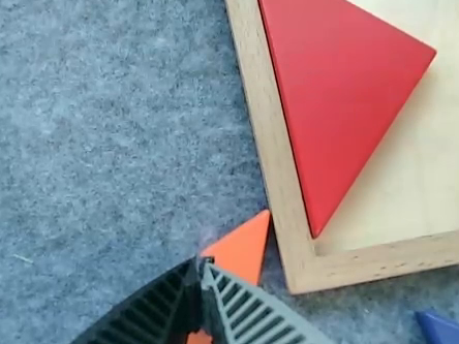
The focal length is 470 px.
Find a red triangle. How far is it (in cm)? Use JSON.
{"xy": [348, 68], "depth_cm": 14.1}
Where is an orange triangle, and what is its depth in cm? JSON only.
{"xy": [238, 253], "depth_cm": 13.5}
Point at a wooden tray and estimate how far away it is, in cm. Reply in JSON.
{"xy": [456, 184], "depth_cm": 14.1}
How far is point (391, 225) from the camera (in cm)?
14.0
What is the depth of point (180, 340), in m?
0.109
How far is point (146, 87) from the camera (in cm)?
15.4
